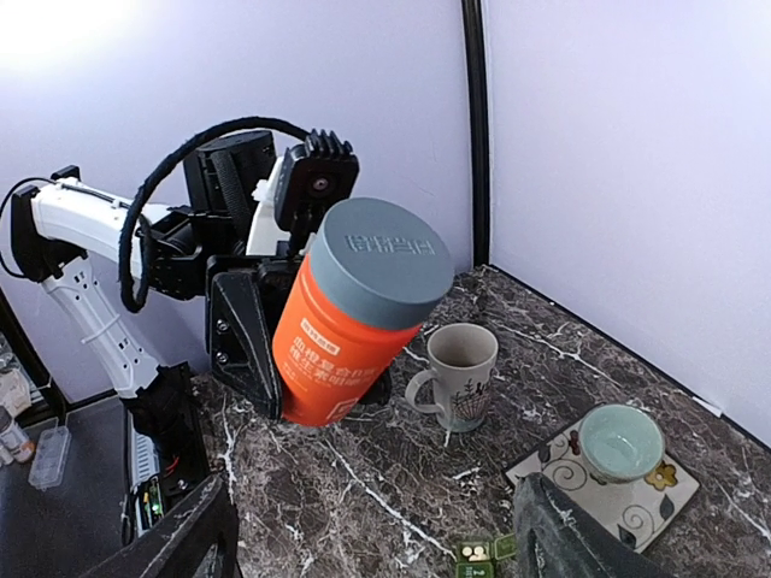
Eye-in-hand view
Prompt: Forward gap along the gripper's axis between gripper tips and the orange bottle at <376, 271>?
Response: 0.062 m.

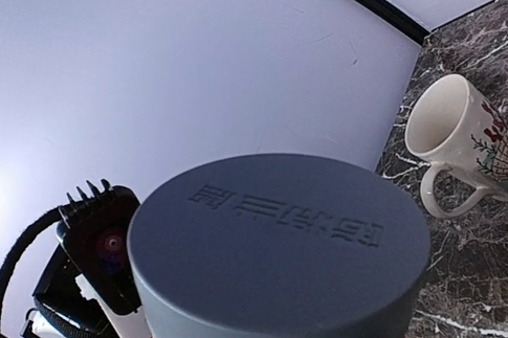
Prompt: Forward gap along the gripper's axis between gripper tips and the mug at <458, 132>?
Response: 0.204 m.

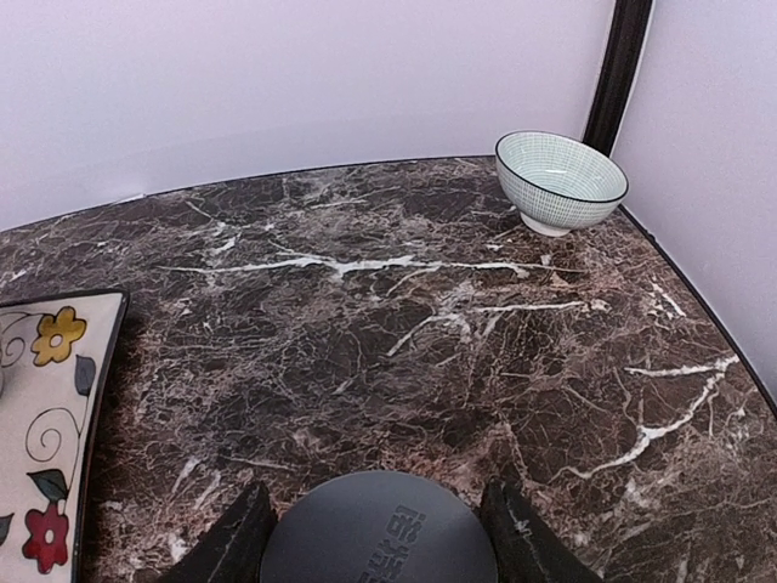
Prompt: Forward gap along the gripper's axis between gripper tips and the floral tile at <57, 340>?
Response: 0.129 m.

